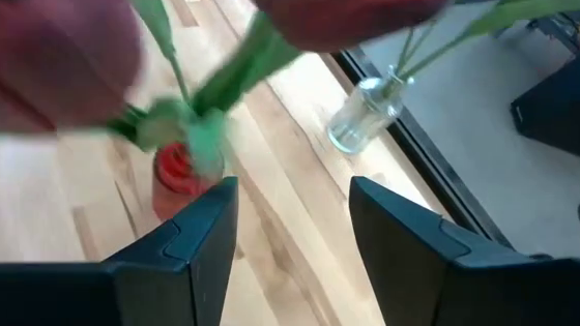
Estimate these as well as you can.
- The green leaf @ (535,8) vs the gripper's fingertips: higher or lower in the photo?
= higher
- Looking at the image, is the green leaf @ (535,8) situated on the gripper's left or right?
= right
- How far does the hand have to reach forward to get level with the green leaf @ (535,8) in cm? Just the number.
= 18.2
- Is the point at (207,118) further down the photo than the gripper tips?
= no
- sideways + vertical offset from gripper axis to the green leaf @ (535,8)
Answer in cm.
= right 19.6, up 5.8
